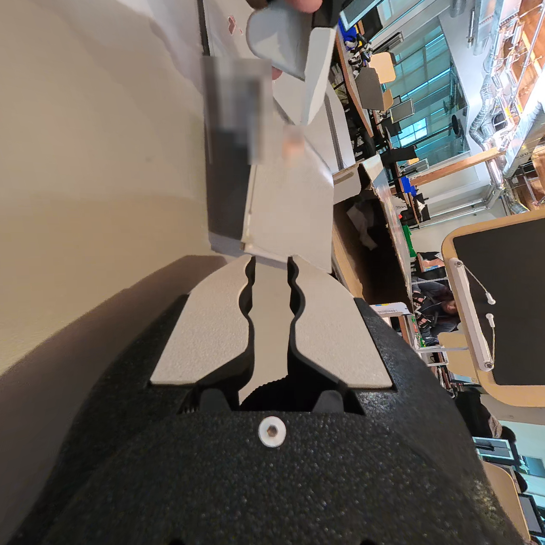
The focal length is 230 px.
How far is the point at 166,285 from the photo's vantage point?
0.136 meters

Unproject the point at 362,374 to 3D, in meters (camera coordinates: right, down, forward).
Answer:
(0.026, 0.029, 0.066)

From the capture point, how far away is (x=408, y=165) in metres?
3.725

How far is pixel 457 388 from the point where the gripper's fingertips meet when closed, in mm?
2467

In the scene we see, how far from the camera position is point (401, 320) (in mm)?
1525

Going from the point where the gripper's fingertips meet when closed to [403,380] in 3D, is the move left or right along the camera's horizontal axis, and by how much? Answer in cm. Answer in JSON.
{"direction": "right", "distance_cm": 3.8}

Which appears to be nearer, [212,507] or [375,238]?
[212,507]

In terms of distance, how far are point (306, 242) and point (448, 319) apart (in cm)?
231.8

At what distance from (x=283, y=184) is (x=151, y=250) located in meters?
0.114

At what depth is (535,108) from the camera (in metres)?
3.393

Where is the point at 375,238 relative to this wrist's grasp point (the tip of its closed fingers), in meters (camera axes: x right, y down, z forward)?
(0.224, -0.066, 0.350)

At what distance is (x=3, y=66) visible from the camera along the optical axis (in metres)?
0.100

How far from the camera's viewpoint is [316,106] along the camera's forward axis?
0.174m

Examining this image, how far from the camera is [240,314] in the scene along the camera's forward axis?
85 millimetres

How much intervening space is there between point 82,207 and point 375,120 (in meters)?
4.939

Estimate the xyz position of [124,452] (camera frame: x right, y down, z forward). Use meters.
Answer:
(-0.030, 0.036, 0.046)

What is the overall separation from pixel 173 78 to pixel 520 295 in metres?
0.616

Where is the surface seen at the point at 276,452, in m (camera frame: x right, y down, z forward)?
(0.001, 0.037, 0.047)

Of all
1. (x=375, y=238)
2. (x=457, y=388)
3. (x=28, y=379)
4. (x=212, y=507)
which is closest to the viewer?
(x=212, y=507)

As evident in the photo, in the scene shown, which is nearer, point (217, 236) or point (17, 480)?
point (17, 480)

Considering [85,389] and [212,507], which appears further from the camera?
[85,389]

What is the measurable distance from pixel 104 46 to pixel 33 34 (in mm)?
38

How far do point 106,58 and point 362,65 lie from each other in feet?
9.483

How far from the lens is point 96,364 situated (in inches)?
4.03

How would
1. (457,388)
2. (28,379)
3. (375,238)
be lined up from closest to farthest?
(28,379) → (375,238) → (457,388)

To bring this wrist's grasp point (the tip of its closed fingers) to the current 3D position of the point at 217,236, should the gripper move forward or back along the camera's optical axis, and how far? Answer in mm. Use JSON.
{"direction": "forward", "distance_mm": 34}

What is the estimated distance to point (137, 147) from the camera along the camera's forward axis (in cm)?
14.1
